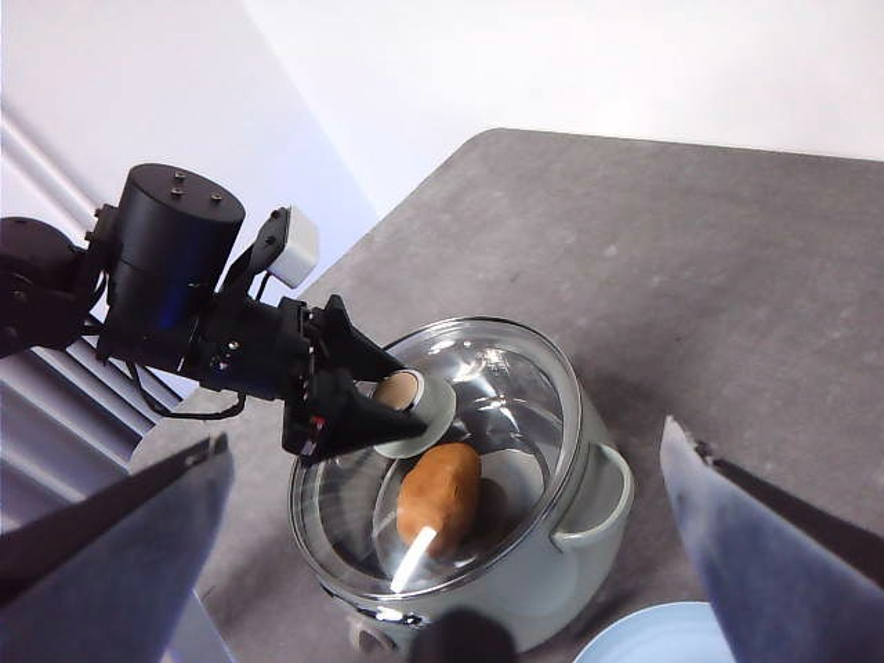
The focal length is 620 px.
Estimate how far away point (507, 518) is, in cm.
52.1
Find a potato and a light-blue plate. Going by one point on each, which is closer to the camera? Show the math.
Potato: pixel (439, 489), depth ≈ 47.5 cm
Light-blue plate: pixel (670, 631), depth ≈ 42.4 cm
Comparison: 42.4 < 47.5
Closer to the camera: light-blue plate
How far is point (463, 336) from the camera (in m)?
0.533
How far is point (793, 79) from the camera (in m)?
0.644
